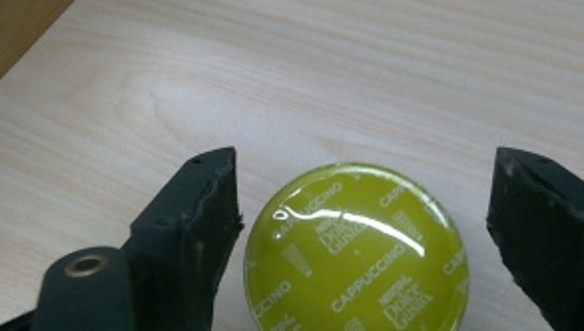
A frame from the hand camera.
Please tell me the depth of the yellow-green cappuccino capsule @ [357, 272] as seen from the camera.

86 mm

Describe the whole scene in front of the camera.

A coffee capsule with a shiny yellow-green lid sits between two dark gripper fingers. Beneath it is a pale surface with a wood-grain look, and a browner area shows in the top left corner.

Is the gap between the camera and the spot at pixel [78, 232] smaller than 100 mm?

no

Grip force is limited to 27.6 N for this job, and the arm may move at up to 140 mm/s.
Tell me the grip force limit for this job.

27.6 N

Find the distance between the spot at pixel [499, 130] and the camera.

158 mm

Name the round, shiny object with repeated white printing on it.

A cappuccino coffee capsule

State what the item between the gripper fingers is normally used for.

It is used in a capsule coffee machine to make a hot drink.

